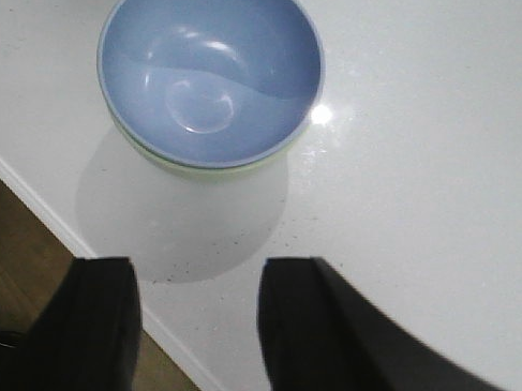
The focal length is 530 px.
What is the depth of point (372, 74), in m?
0.41
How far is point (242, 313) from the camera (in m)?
0.33
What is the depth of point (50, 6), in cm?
44.3
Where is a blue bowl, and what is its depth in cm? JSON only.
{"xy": [209, 61], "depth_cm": 38.1}
